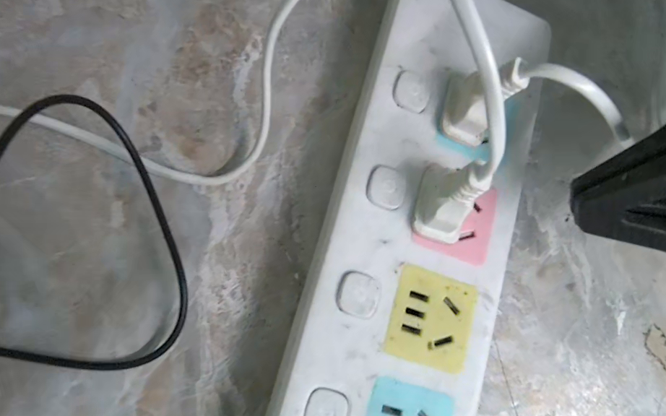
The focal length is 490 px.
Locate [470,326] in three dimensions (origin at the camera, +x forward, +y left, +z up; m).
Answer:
(0.190, -0.056, -0.045)

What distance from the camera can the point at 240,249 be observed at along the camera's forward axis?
21.0 cm

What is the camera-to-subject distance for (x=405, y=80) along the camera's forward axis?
0.20m

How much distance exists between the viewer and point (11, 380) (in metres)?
0.19

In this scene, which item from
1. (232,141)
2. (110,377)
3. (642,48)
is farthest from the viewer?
(642,48)

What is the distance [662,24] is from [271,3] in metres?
0.23

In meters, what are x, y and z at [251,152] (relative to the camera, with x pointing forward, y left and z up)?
(0.216, 0.034, 0.022)

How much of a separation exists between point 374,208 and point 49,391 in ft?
0.45

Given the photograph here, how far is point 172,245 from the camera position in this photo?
203 mm

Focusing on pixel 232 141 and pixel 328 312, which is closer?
pixel 328 312

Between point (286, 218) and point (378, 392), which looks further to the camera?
point (286, 218)

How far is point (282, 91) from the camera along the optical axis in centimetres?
22.4

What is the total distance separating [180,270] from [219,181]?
3.7 centimetres

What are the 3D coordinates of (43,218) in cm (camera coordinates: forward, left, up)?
(20.0, 11.0, -0.4)

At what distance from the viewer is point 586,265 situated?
0.772 feet

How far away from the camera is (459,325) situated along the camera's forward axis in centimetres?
19.0

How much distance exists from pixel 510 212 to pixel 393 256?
2.21 inches

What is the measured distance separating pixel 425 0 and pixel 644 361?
200 mm

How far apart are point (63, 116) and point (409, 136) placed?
13.9 centimetres

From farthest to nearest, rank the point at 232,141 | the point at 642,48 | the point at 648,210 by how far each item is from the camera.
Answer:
the point at 642,48
the point at 232,141
the point at 648,210

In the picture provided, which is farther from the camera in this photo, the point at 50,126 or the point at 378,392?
the point at 50,126

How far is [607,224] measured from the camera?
168mm

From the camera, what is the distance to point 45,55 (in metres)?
0.21
